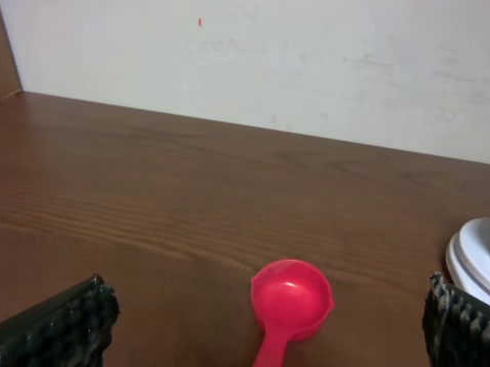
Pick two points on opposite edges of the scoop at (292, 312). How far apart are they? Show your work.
True span ≈ 6.2 cm
Edge pixels: (255, 313), (330, 311)
Span in the image = √((330 − 255)² + (313 − 311)²) = 75 px
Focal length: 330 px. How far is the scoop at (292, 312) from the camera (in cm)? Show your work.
Distance from the camera = focal length × true span ÷ span in the image = 330 × 6.2 ÷ 75 = 27.3 cm
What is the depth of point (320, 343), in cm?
26.1
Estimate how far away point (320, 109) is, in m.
0.598
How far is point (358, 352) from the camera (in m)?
0.258
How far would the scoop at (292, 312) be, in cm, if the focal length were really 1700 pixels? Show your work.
Distance from the camera = focal length × true span ÷ span in the image = 1700 × 6.2 ÷ 75 = 140.5 cm
